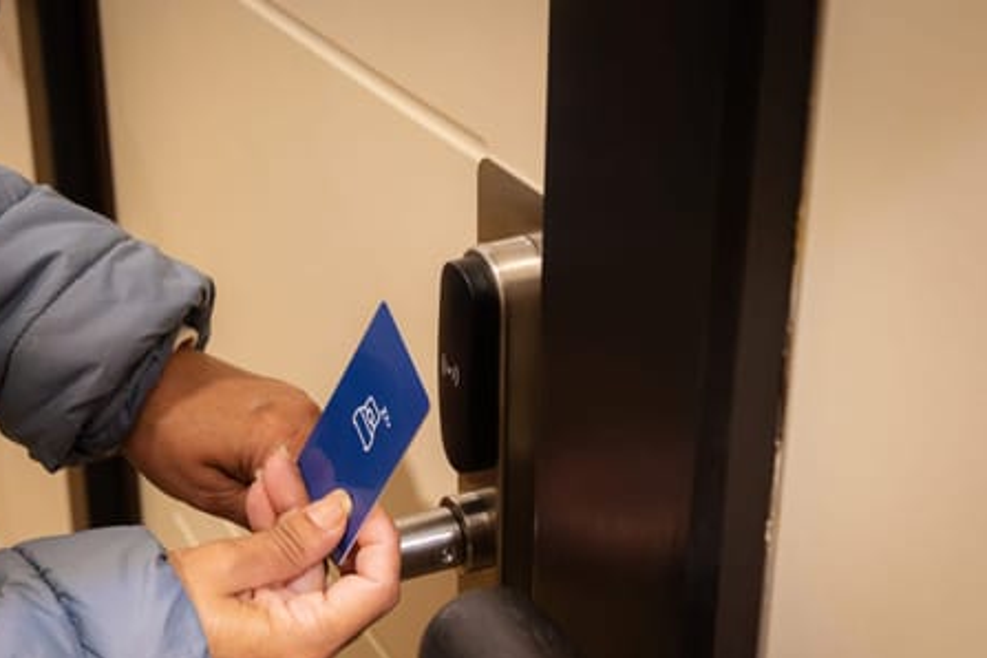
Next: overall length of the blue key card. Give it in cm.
9.4

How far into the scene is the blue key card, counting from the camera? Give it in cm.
83.2

